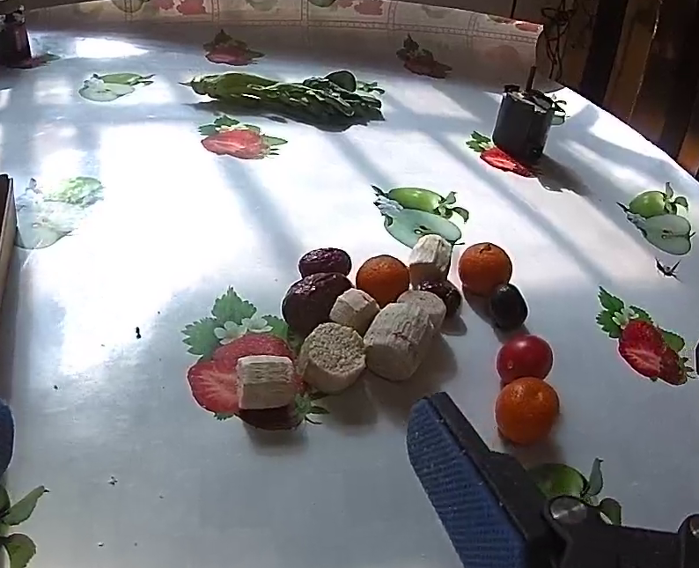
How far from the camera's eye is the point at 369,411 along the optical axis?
25.9 centimetres

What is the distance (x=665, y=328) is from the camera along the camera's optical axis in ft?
1.153

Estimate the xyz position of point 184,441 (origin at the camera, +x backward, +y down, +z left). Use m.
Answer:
(-0.224, 0.071, 0.070)

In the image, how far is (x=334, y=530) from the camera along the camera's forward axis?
0.680ft

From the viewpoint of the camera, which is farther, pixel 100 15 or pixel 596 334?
pixel 100 15

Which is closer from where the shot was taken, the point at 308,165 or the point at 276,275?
the point at 276,275

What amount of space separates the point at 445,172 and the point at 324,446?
30.4 cm

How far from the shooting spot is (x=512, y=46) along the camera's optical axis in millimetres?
726

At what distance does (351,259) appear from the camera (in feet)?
1.137

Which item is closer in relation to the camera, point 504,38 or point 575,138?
point 575,138

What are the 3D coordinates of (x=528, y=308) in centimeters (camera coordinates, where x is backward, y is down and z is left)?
(-34.1, 1.7, -11.8)

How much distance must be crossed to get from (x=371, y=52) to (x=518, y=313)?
20.23 inches

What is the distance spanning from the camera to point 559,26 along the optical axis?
55.93 inches

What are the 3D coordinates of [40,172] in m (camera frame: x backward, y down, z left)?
(-0.367, -0.087, 0.238)

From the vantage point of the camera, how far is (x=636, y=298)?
372 mm

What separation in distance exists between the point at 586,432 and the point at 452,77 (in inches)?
22.12

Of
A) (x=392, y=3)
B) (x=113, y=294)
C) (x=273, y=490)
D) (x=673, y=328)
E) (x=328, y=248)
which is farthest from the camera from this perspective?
(x=392, y=3)

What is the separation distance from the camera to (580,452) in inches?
10.21

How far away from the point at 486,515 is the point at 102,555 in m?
0.160

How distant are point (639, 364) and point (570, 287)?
0.078 metres

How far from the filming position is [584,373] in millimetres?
305

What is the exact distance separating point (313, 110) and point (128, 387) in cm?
35.0

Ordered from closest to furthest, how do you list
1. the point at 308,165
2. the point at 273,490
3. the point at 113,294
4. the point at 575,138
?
the point at 273,490, the point at 113,294, the point at 308,165, the point at 575,138
